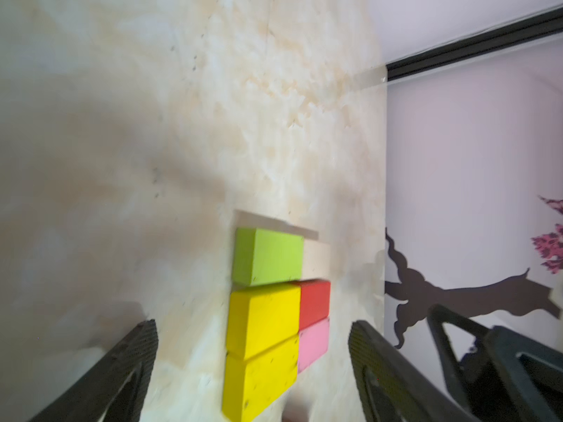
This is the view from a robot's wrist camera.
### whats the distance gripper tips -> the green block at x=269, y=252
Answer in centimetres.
roughly 4.9cm

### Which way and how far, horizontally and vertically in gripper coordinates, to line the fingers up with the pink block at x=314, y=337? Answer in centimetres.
It's 5.2cm to the right and 8.8cm down in the gripper's frame.

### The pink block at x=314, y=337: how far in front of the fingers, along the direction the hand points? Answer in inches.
About 2.4in, forward only.

